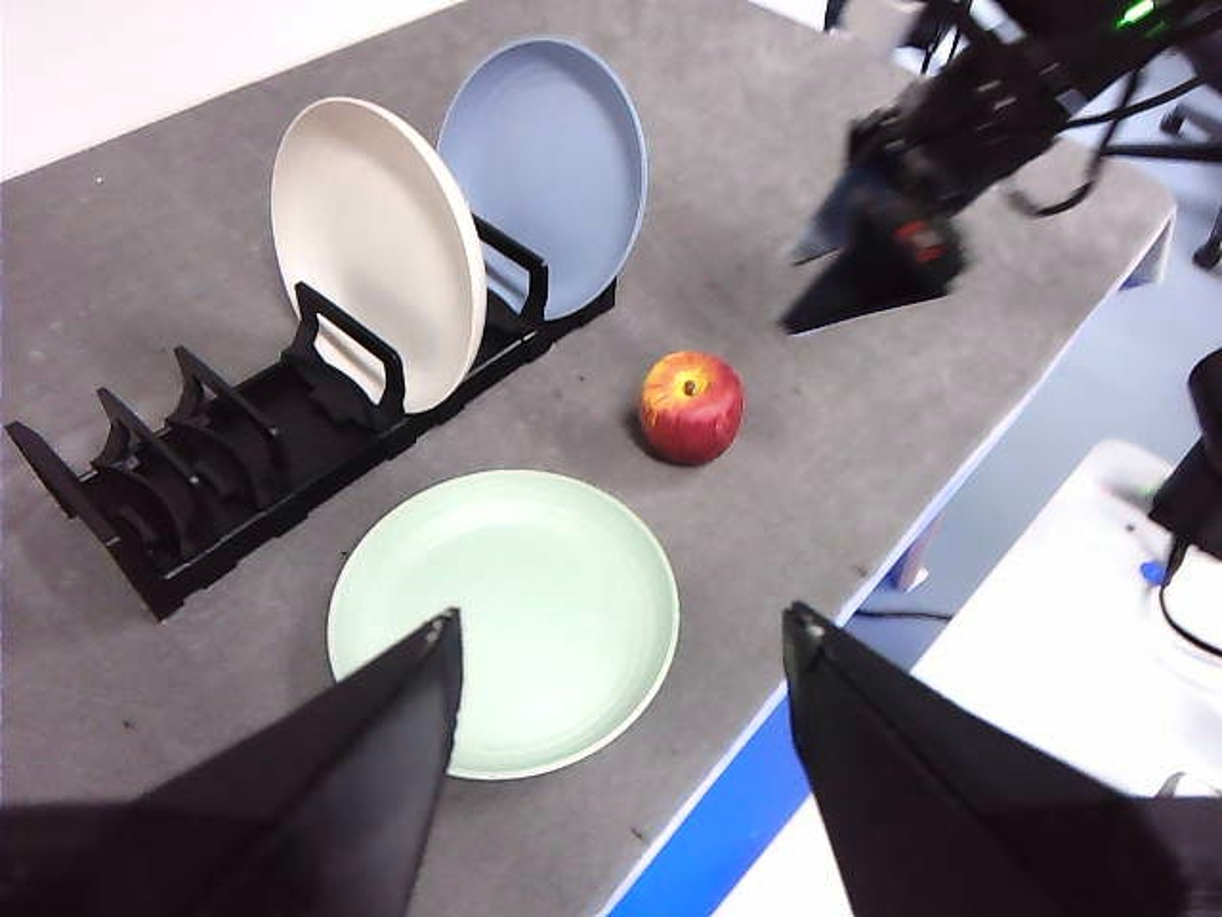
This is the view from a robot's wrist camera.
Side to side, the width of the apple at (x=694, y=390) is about 6.8 cm.
